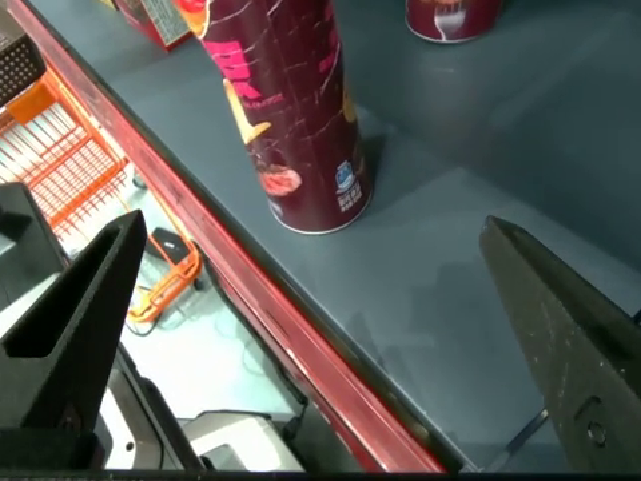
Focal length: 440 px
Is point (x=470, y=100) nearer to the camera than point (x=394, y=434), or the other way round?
Point (x=394, y=434)
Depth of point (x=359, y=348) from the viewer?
23.0 centimeters
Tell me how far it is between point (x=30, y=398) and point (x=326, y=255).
20.6 centimeters
